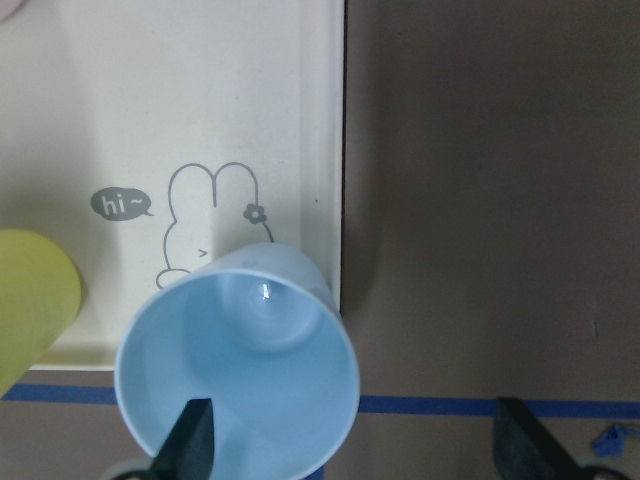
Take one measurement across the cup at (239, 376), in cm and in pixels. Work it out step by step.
Real size: about 7.5 cm
Endpoints: (126, 424), (345, 332)
Apparent size = sqrt((345 - 126)^2 + (424 - 332)^2) = 238 px
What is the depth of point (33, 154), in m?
0.211
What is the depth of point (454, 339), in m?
0.232
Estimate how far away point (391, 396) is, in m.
0.239
